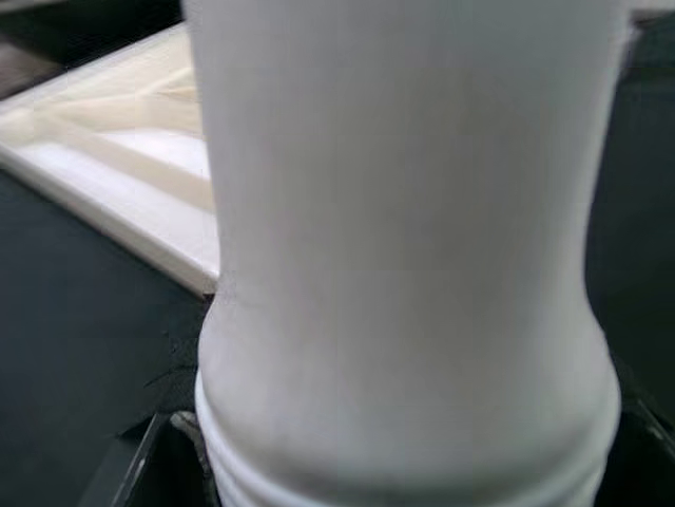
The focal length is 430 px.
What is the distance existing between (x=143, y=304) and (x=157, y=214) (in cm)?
7.0

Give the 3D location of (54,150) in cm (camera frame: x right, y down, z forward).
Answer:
(-23.8, -8.5, 35.4)

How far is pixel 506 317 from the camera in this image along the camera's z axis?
5.1 cm

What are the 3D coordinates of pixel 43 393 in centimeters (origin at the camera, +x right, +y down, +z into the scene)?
(-13.7, 6.5, 19.7)

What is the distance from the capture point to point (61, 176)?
12.68 inches

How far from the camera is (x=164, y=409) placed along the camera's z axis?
0.202ft

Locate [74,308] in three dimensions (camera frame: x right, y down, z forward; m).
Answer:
(-0.146, 0.031, 0.233)

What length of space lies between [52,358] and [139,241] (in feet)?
0.262

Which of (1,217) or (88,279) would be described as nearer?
(88,279)

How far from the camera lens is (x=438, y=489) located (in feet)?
0.145

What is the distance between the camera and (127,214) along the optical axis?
27.8 centimetres

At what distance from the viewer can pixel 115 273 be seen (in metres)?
0.248

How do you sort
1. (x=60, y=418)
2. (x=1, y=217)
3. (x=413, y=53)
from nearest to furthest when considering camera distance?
(x=413, y=53)
(x=60, y=418)
(x=1, y=217)

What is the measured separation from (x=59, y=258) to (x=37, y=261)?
1.6 cm

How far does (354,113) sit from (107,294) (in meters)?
0.235

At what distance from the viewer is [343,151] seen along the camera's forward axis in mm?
47

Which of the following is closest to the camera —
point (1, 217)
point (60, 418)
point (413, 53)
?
point (413, 53)

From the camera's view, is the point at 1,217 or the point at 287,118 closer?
the point at 287,118

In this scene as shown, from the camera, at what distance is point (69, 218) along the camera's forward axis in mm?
302

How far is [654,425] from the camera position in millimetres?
58

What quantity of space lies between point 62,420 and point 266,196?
18.8 centimetres

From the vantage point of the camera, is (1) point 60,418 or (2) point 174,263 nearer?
(1) point 60,418

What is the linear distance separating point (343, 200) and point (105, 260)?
254 millimetres
